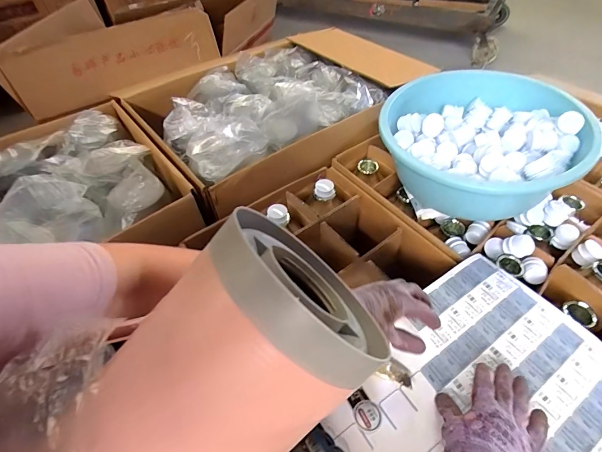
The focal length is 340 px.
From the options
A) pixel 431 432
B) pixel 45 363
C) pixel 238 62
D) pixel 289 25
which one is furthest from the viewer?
pixel 289 25

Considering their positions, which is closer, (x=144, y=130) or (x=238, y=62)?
(x=144, y=130)

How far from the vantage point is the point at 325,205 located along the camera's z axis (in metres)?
0.70

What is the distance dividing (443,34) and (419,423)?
2.12 metres

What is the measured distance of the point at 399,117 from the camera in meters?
0.70

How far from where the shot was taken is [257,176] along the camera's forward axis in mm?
703

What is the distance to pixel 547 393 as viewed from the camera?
0.43 meters

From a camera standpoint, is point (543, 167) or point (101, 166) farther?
point (101, 166)

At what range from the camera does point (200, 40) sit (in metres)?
1.07

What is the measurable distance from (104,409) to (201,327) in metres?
0.07

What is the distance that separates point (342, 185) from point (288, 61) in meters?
0.48

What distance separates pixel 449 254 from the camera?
61.4 centimetres

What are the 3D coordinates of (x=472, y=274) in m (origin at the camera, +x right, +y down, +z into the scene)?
(0.280, 0.079, 0.548)

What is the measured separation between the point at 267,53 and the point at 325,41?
0.27 meters

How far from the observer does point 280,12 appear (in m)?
2.05

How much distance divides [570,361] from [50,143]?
1.00 meters

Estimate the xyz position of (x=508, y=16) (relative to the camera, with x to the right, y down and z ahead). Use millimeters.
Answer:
(1353, -1372, 2124)

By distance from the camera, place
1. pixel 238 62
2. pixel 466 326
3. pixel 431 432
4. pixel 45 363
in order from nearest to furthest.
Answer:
pixel 45 363, pixel 431 432, pixel 466 326, pixel 238 62

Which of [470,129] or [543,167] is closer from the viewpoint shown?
[543,167]

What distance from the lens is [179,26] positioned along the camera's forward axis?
1011 millimetres

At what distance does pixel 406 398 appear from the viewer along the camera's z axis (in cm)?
44.6

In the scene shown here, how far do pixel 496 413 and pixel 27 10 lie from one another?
166.3 cm

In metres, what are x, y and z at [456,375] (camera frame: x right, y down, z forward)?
(0.212, 0.202, 0.460)
